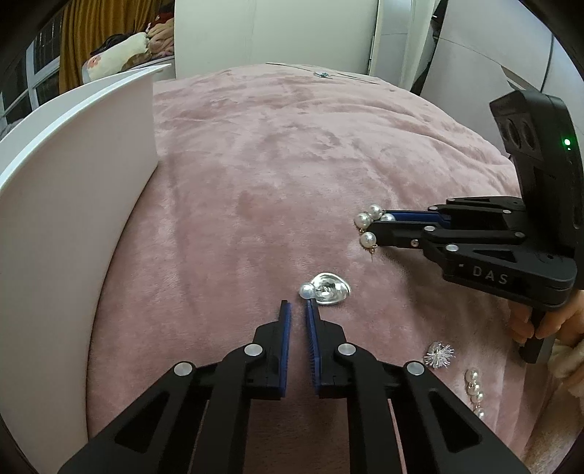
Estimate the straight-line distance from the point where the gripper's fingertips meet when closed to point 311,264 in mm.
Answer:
30

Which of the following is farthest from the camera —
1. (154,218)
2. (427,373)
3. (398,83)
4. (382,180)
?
(398,83)

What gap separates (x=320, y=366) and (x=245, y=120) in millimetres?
281

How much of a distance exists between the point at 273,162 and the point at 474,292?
0.216 metres

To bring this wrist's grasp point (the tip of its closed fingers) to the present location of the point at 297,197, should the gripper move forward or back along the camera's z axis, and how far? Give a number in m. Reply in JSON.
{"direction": "forward", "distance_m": 0.038}

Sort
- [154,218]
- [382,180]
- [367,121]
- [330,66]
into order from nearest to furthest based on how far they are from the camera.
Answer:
[154,218] → [382,180] → [367,121] → [330,66]

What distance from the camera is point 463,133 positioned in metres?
0.356

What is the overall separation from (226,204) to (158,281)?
72 mm

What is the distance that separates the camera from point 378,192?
0.631 feet

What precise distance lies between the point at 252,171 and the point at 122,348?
6.45 inches

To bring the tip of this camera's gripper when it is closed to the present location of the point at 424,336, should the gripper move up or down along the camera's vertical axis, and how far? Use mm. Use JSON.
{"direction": "down", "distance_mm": 21}

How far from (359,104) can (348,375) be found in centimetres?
42.8

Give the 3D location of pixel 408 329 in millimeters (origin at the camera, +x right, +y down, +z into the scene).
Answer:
(73, 50, 124)

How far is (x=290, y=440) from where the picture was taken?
7.9 centimetres

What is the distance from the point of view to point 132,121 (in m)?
0.102

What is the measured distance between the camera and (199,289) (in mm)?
117

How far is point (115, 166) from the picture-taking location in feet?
0.324

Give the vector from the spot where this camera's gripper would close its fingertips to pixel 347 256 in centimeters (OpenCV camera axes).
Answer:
(3.5, -3.1, 1.5)

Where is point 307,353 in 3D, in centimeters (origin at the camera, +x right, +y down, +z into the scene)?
(0.7, 5.2, 10.7)

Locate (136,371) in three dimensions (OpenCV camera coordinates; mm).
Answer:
(-81, 61, 81)

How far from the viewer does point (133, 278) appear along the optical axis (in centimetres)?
11.1

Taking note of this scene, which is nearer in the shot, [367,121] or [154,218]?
[154,218]

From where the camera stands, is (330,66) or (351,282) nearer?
(351,282)

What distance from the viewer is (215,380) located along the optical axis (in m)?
0.060

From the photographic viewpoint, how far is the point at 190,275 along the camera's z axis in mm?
121
